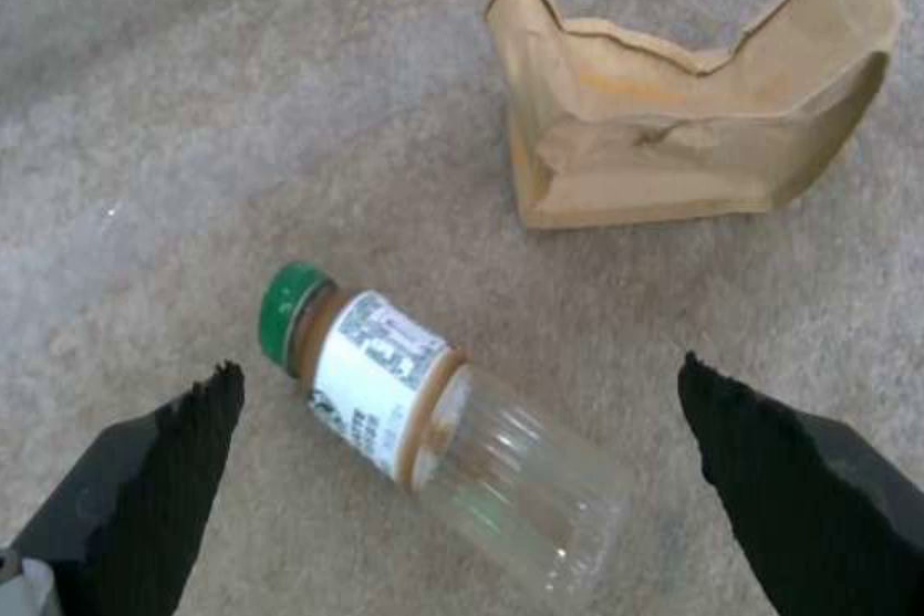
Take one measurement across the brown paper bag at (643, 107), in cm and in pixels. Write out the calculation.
Real size: about 13.7 cm
Endpoints: (510, 107), (867, 107)
Size in pixels = 867 - 510 = 357 px
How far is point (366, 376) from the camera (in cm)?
22.0
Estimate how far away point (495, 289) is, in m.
0.283
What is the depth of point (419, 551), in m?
0.249
